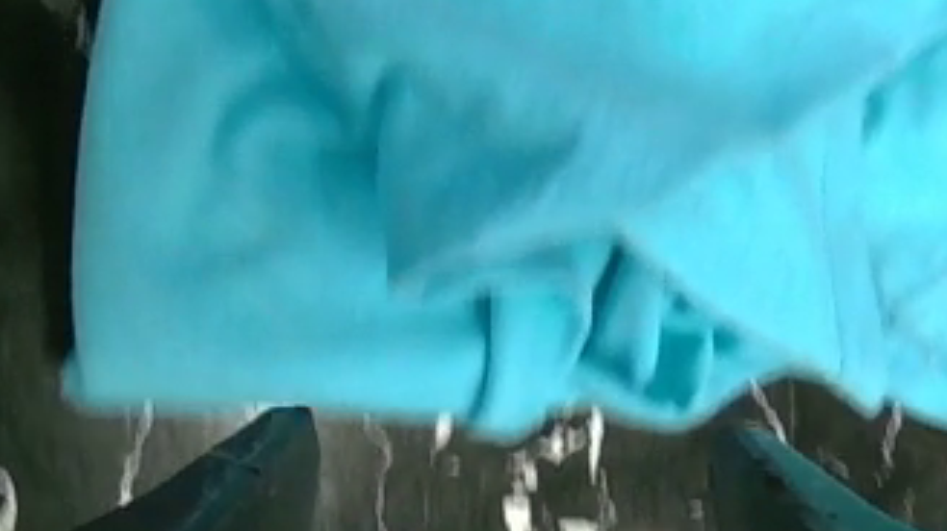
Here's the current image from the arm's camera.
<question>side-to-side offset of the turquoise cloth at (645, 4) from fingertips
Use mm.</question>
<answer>right by 22</answer>
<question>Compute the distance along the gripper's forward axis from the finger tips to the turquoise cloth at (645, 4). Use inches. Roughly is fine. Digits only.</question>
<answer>4</answer>
